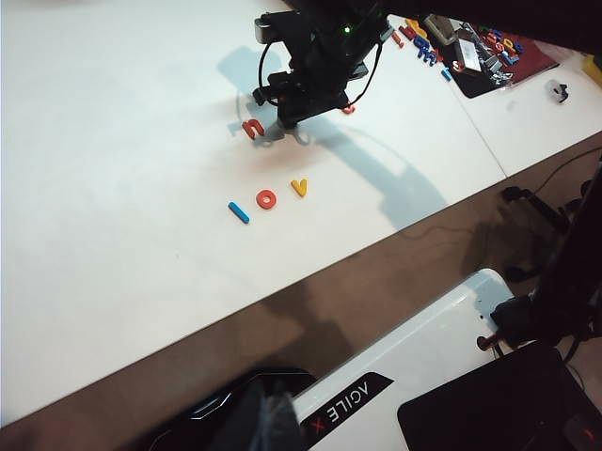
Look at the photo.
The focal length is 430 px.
| the spot at pixel (552, 292) distance to camera | 515mm |
| range to the spot at pixel (30, 157) | 451mm |
| the spot at pixel (272, 161) depth estimate | 569mm |
| the spot at pixel (376, 383) observed depth | 518mm |
